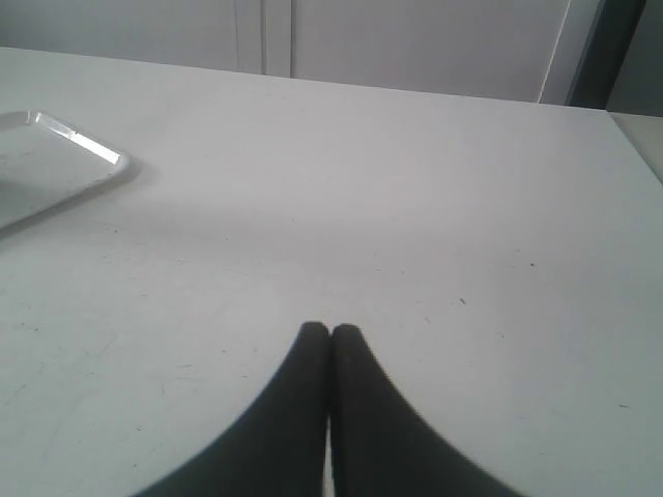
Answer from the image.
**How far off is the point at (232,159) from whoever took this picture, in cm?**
about 50.7 cm

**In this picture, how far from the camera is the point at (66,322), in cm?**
about 32.5 cm

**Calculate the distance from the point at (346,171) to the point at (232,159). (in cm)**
about 11.4 cm

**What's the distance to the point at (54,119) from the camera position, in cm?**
about 54.2 cm

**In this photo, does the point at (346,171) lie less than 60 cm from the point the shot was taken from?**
yes

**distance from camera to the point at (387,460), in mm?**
about 66 mm

